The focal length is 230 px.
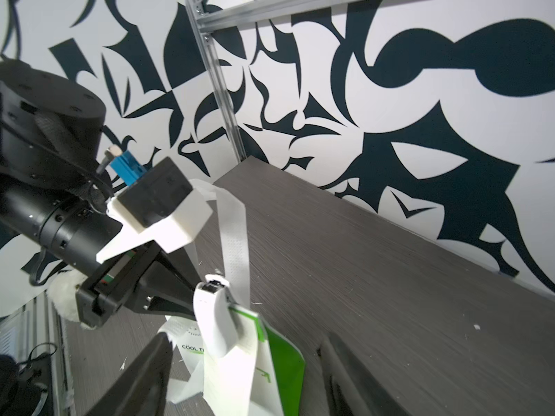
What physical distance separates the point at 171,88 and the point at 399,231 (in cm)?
68.9

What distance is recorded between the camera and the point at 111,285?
0.150m

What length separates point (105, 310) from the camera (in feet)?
0.492

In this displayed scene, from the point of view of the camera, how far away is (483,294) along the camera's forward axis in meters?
0.424

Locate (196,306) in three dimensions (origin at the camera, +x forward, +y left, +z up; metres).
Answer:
(0.164, 0.060, -0.067)

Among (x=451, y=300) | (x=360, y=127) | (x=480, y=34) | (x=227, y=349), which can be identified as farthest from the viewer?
(x=360, y=127)

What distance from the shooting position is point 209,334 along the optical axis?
0.163 metres

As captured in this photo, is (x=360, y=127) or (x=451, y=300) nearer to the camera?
(x=451, y=300)

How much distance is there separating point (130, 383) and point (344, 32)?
20.16 inches

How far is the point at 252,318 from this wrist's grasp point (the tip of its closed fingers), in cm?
7.9

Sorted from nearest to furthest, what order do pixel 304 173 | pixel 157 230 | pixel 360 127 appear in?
pixel 157 230 → pixel 360 127 → pixel 304 173

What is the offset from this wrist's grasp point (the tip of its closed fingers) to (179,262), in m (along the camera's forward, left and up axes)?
(0.095, 0.074, 0.008)

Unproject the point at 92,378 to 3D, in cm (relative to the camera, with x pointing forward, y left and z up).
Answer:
(42.9, 37.7, -32.3)

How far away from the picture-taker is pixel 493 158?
1.251ft

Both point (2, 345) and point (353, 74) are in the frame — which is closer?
point (353, 74)

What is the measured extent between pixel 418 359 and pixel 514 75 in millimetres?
375

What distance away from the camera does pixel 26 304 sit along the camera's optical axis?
57.9 cm

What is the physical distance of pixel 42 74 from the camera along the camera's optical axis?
15.9 centimetres

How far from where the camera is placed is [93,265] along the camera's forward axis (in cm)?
17.3

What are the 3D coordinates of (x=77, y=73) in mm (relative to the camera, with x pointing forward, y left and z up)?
(490, 463, 291)

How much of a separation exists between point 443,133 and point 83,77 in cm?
74.6

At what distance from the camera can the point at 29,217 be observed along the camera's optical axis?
16.6cm

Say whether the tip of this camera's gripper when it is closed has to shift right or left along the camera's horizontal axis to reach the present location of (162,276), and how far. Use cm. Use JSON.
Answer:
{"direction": "left", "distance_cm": 8.1}

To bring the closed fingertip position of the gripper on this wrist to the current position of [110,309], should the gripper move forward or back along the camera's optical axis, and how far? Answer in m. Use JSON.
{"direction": "forward", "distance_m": 0.053}

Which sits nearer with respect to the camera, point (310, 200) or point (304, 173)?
point (310, 200)

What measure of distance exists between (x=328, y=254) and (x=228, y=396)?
0.362 m

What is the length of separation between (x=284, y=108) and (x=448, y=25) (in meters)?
0.357
